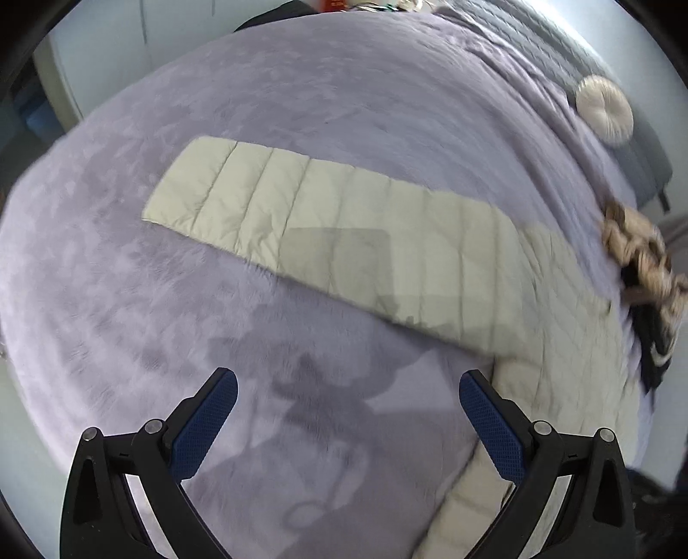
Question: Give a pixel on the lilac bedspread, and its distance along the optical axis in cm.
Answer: (128, 327), 16.3 cm

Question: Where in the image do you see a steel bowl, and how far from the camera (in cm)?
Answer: steel bowl not visible

